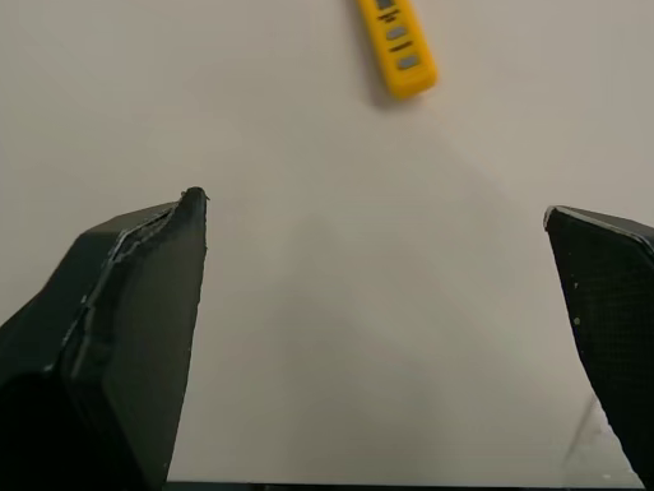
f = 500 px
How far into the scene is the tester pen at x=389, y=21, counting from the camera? roughly 18.2 centimetres
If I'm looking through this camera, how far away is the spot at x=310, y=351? roughly 14.5 centimetres
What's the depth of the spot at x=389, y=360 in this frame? roughly 14.3 centimetres
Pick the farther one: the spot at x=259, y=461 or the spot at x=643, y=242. the spot at x=259, y=461
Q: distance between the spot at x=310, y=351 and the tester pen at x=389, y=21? roughly 12.2 centimetres
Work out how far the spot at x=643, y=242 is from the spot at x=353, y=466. roughly 9.9 centimetres
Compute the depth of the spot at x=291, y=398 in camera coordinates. roughly 14.1 centimetres
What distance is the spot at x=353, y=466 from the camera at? roughly 13.7 centimetres
